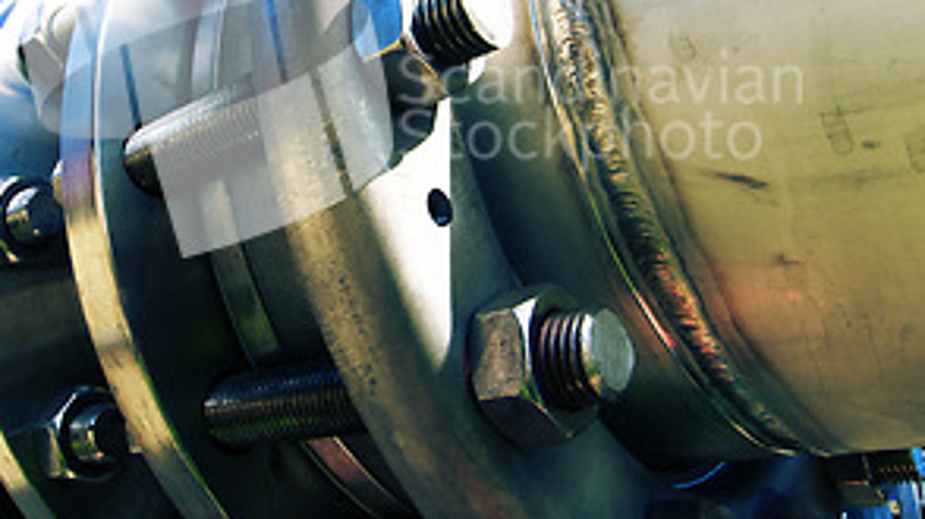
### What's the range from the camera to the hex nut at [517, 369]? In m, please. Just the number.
0.462

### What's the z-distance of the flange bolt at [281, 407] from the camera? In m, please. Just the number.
0.531

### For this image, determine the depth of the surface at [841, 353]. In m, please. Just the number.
0.470

